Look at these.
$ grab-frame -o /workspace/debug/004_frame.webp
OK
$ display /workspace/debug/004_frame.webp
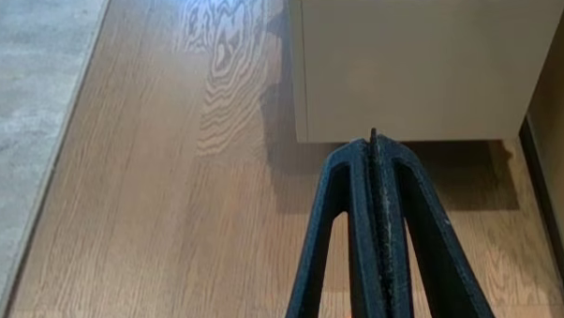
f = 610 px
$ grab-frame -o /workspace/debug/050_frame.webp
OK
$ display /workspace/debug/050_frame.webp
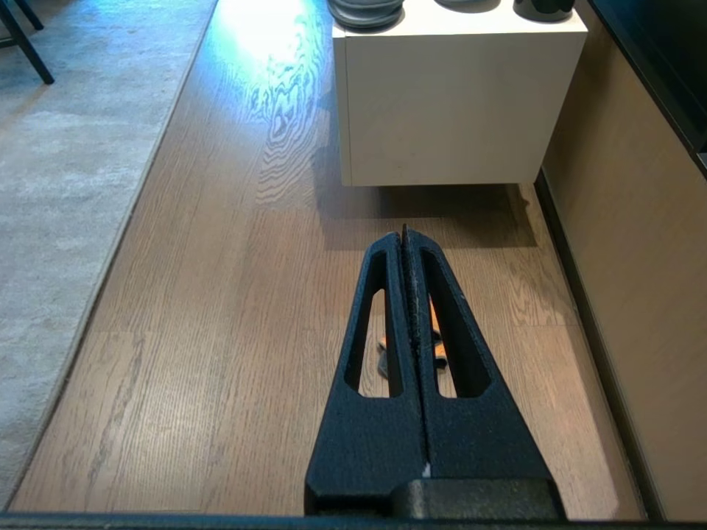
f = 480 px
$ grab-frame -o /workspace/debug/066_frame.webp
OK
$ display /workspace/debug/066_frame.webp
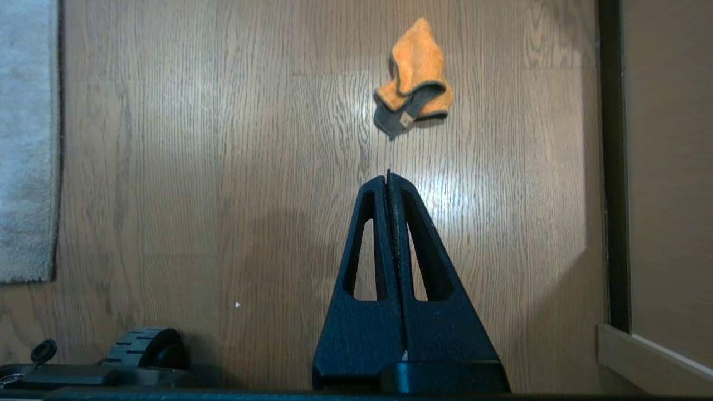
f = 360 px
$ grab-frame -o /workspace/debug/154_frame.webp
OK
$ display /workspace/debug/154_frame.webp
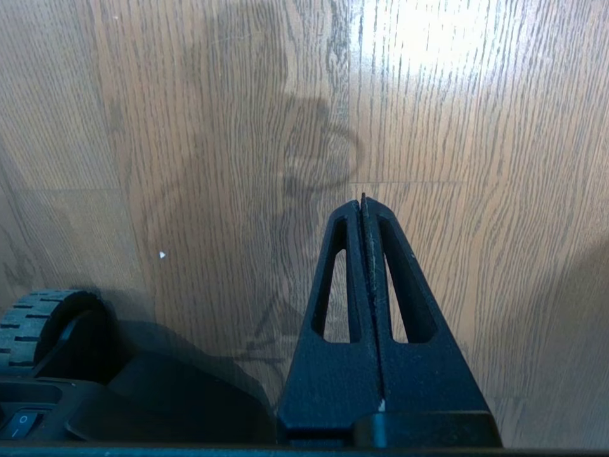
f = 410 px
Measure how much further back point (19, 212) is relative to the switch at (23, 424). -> 0.16 metres
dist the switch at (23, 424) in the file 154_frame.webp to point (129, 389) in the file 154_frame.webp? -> 0.11 metres
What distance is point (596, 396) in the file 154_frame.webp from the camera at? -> 0.55 metres
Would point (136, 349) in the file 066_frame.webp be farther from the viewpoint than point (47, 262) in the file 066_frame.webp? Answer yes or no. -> no
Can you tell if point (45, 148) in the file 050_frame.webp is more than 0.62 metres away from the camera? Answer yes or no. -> yes
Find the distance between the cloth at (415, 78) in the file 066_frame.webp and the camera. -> 0.55 metres
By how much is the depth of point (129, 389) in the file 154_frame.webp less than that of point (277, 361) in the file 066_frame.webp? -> 0.16 metres
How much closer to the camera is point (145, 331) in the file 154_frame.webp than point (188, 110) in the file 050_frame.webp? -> 0.75 metres
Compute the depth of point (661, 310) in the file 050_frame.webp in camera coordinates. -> 0.63 metres
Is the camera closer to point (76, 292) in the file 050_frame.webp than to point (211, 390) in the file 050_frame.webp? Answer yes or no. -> no
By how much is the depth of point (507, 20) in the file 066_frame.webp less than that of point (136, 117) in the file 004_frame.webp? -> 0.66 metres
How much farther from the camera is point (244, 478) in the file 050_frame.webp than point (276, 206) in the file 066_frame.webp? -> 0.11 metres
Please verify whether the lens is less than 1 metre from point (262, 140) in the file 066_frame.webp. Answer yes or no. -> yes
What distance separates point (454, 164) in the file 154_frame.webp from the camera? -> 0.42 metres
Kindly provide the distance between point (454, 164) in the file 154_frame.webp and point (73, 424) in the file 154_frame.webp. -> 0.41 metres
